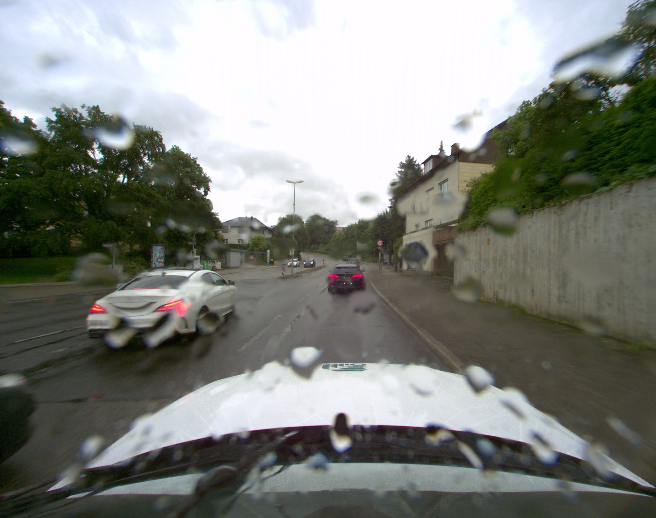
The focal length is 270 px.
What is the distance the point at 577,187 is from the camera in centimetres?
593

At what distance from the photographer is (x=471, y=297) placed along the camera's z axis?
991 centimetres

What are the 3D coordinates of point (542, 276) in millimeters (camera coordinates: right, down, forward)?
(5234, 415, 6306)

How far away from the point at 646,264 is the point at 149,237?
35.4 m

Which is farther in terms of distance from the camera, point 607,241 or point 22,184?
point 22,184

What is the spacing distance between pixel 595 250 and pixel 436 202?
1946cm

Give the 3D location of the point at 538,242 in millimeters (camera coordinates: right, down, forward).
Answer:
(5266, -419, 6501)

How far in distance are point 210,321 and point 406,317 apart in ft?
15.4

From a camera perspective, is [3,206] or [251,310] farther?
[3,206]

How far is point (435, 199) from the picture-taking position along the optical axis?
23359mm

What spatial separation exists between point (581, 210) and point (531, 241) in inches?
62.1

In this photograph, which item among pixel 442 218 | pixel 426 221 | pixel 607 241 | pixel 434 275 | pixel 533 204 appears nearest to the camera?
pixel 607 241

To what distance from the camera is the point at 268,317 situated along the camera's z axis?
7.57m

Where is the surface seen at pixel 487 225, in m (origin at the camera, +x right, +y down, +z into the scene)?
(5.51, -1.12, 9.03)

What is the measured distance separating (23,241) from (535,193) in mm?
38288

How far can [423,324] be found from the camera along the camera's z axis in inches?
234

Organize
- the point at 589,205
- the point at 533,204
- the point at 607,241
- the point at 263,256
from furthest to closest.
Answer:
the point at 263,256 > the point at 533,204 > the point at 589,205 > the point at 607,241

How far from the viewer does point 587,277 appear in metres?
5.07

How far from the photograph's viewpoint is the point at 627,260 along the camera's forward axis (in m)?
4.33

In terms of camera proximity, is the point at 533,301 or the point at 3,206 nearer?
the point at 533,301

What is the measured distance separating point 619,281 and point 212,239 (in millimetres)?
43101

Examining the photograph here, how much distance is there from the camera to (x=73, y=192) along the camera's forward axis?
24796 millimetres

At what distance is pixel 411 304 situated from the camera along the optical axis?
28.5 ft
